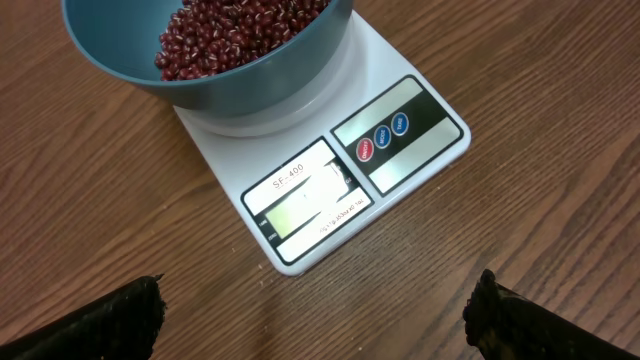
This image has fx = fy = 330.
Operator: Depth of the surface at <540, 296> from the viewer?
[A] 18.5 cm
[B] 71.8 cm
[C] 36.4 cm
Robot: A
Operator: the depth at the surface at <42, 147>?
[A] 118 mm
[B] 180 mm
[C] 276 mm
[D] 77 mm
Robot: C
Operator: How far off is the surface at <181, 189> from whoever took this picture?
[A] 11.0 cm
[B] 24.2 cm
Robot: B
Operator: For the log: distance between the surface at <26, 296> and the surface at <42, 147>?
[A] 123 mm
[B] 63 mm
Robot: A
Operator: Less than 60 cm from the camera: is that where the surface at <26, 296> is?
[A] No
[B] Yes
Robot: B
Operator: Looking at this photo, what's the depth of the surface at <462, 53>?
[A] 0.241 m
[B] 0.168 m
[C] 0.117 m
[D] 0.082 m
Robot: A
